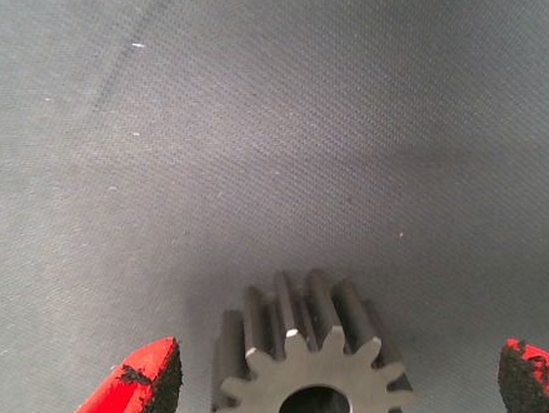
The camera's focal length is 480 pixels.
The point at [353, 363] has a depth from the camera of 4in.
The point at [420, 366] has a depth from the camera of 5in.
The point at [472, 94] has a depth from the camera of 4in.
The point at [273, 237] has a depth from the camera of 4in.
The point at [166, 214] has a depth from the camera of 4in.
